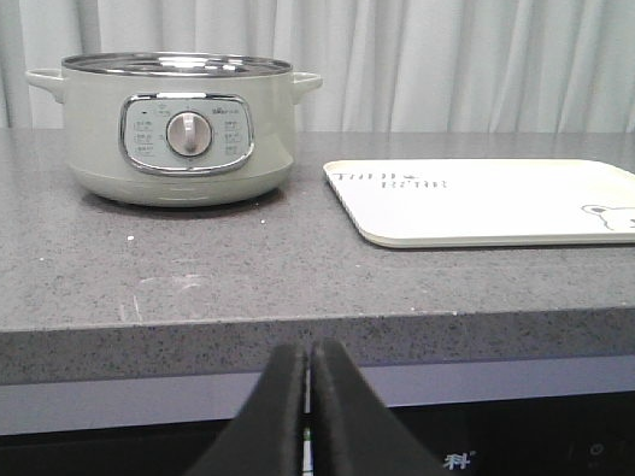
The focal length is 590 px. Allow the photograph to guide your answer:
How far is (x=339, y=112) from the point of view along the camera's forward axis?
1.018 metres

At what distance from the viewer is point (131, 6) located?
0.901 meters

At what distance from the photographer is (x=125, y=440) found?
15.39 inches

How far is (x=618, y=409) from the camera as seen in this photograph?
49.6 centimetres

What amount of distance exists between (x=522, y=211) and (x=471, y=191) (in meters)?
0.075

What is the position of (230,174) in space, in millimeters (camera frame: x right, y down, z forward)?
(-79, -58, 542)

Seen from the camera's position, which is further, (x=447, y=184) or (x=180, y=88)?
(x=447, y=184)

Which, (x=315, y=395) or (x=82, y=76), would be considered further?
(x=82, y=76)

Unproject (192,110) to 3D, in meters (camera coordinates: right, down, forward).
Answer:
(-0.112, -0.114, 0.528)

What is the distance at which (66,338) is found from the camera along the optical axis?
1.148 feet

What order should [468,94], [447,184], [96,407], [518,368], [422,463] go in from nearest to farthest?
[422,463] → [96,407] → [518,368] → [447,184] → [468,94]

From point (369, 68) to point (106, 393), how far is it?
0.751 m

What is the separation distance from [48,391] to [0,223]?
202mm

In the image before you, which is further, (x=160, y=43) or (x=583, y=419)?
(x=160, y=43)

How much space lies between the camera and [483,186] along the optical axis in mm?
703

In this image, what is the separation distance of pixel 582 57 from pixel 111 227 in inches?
34.44

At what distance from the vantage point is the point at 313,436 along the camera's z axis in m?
0.080

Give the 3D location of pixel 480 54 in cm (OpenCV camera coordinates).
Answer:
(27.7, -31.3, 102.6)

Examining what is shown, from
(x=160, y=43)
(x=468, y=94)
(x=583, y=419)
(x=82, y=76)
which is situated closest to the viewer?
(x=583, y=419)

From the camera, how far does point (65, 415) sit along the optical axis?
37.8cm

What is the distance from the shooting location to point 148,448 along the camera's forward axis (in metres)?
0.396

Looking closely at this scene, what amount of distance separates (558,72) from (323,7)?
1.410 feet

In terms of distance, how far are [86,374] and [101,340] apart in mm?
27
